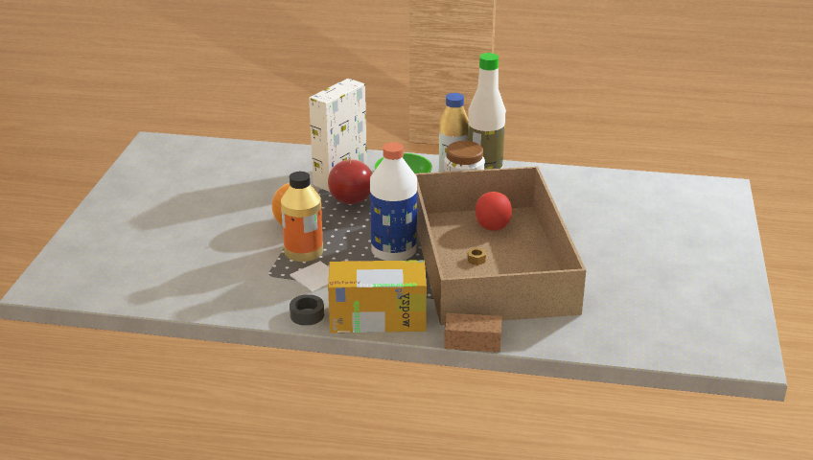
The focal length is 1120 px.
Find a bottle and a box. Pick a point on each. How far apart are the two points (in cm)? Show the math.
Bottle: at (302, 219), depth ≈ 164.7 cm
Box: at (377, 296), depth ≈ 150.4 cm
Difference across the image ≈ 15.4 cm
Depth difference = 164.7 - 150.4 = 14.3 cm
Total distance = √(difference across the image² + depth difference²) = √(15.4² + 14.3²) = 21.0 cm
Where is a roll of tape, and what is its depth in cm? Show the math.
Pixel: (309, 314)
Edges: (290, 310), (323, 310)
Span in pixels = 323 - 290 = 33 px
True span ≈ 4.6 cm
Distance from the camera = focal length · true span / span in pixels = 1120 · 4.6 / 33 = 156.1 cm
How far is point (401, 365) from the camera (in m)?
2.930
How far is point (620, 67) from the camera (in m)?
4.576
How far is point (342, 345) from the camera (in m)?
1.530
